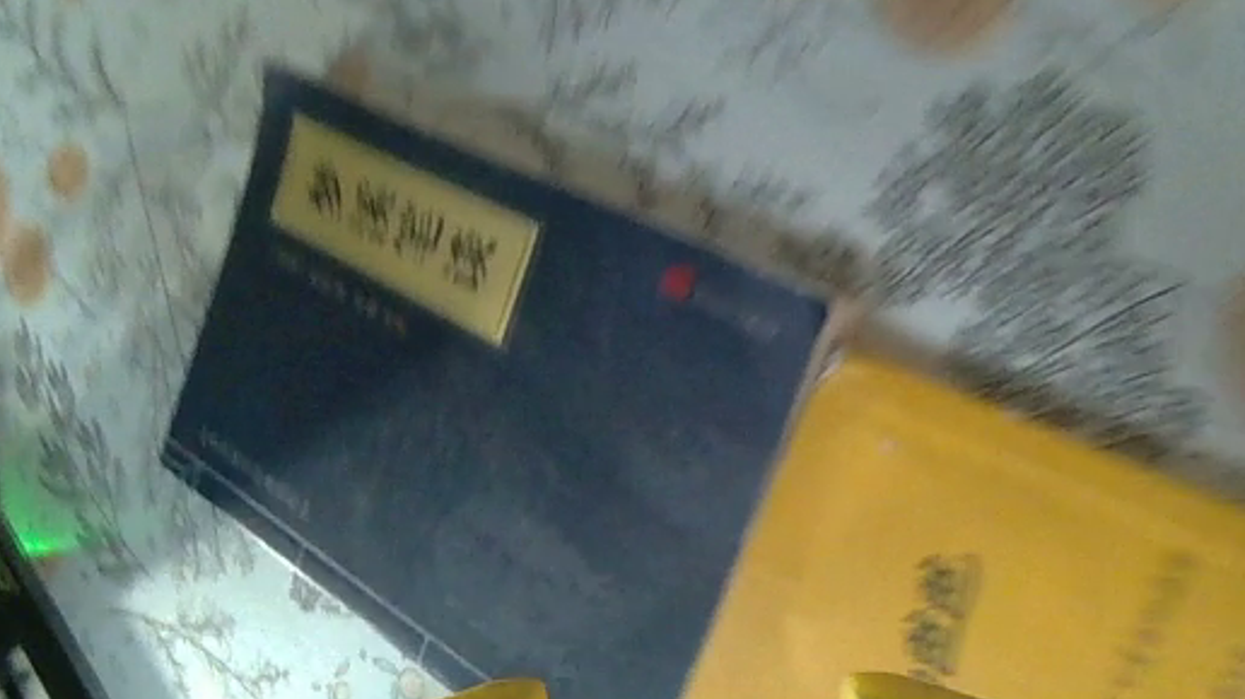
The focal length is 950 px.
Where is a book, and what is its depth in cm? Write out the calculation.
Pixel: (495, 401)
Edge pixels: (374, 623), (556, 187)
Apparent span = √((556 - 374)² + (623 - 187)²) = 472 px
Real span ≈ 12.5 cm
Distance from the camera = focal length · real span / apparent span = 950 · 12.5 / 472 = 25.2 cm
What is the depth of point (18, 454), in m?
0.33
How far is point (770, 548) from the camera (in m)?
0.20
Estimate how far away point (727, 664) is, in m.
0.20
